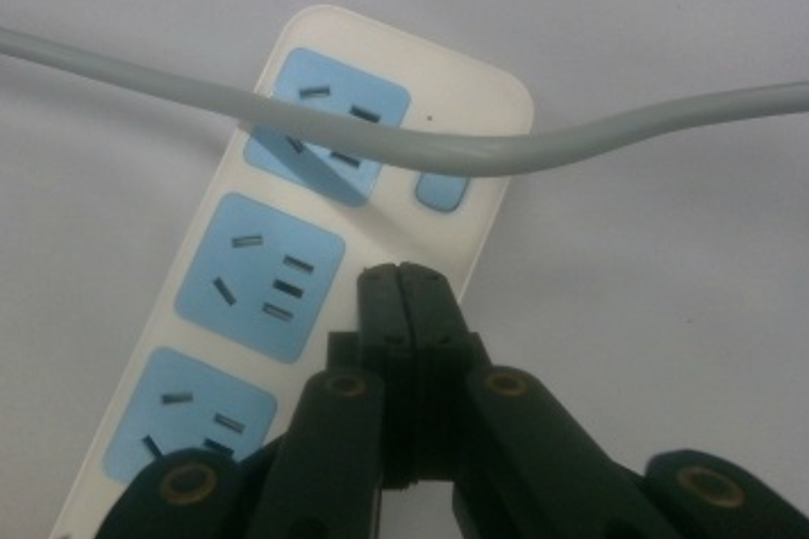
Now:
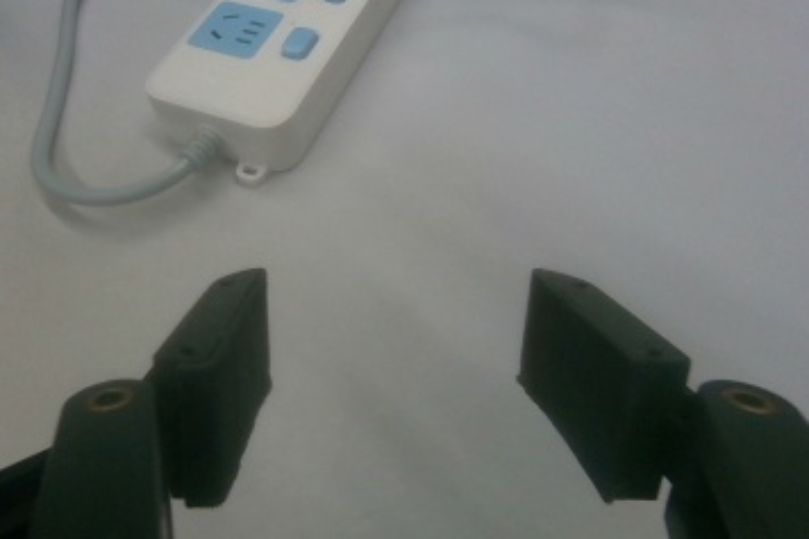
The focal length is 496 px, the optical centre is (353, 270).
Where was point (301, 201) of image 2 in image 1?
out of view
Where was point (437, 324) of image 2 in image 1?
out of view
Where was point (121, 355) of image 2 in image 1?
out of view
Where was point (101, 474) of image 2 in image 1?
on the gripper
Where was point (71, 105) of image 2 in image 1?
out of view
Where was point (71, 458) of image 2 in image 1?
on the gripper
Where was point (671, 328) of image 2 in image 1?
out of view
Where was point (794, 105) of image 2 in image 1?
out of view
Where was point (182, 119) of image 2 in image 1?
out of view
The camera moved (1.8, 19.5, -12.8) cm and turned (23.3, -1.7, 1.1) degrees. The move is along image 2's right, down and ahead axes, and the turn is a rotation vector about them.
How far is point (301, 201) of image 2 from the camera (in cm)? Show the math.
Match in image 1: out of view, so can't triangulate
Depth by eye ≈ 21.3 cm
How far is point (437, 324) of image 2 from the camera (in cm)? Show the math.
Match in image 1: out of view, so can't triangulate
Depth by eye ≈ 18.5 cm
